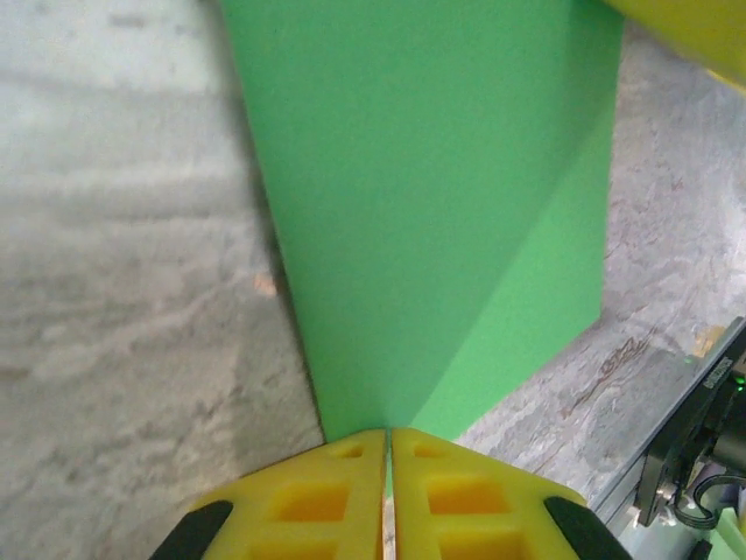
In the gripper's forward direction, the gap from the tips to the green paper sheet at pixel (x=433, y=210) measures 1.2cm.
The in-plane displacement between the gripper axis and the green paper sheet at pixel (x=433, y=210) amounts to 0.8cm right and 4.7cm up.
